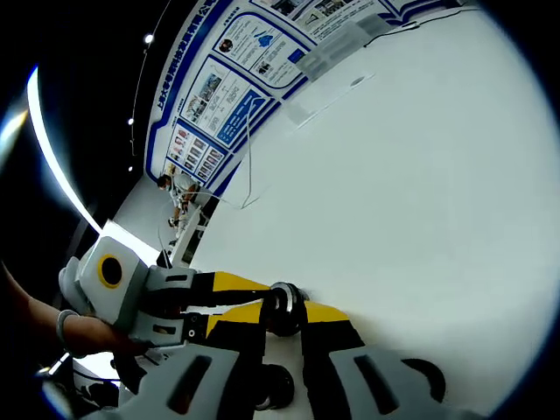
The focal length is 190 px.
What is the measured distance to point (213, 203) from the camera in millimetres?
2399

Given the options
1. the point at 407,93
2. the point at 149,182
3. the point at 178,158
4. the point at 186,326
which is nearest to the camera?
the point at 186,326

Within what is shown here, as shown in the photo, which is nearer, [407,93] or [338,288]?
[338,288]

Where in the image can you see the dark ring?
(297, 302)

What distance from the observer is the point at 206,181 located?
138.50 inches

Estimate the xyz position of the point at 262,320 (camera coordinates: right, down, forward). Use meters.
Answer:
(-0.010, 0.051, 0.080)

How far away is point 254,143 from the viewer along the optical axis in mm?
974

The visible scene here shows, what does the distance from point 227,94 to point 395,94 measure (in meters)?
2.415

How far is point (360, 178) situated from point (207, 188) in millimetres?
3951

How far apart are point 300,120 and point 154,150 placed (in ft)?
12.848

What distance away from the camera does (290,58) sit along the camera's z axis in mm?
1457

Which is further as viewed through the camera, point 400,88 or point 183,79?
point 183,79

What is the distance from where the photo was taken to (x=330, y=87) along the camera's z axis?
44.7 cm

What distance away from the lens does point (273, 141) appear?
1.895 ft

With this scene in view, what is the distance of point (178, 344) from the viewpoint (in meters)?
0.099

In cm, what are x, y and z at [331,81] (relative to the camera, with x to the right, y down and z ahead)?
(16.1, -45.3, 49.0)

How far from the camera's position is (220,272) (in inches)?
5.74

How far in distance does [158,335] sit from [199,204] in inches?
94.95
